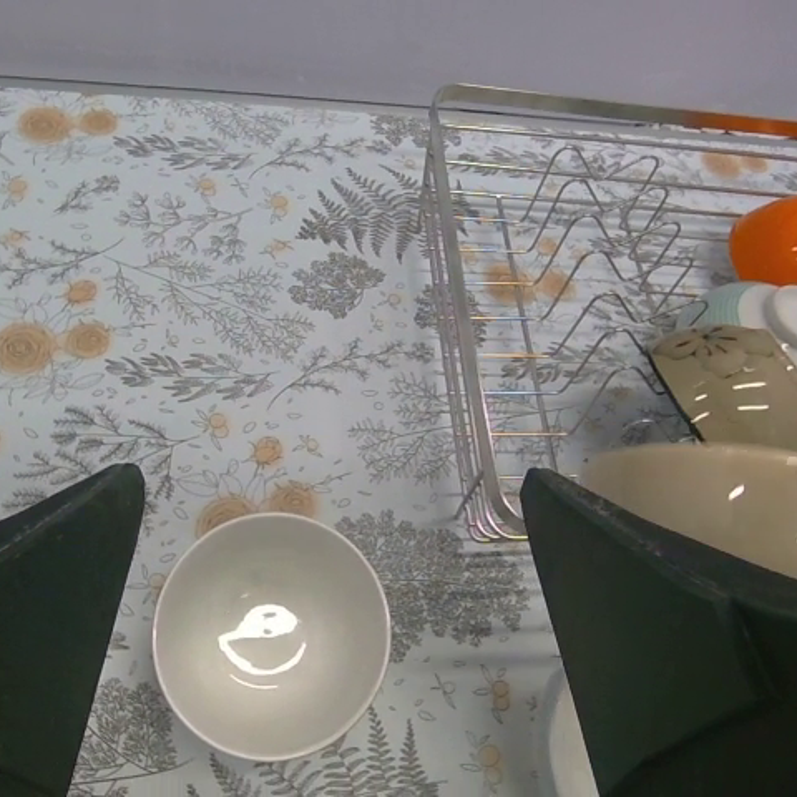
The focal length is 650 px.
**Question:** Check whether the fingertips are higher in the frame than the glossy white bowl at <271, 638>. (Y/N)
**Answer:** Y.

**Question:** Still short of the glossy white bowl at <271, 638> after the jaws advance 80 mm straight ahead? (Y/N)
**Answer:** N.

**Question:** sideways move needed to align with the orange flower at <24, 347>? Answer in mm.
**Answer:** Left 206 mm.

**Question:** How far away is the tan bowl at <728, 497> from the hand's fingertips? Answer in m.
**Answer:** About 0.131 m.

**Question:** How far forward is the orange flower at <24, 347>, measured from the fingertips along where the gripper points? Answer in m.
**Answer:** About 0.218 m.

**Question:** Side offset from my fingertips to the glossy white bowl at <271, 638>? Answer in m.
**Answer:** Left 0.037 m.

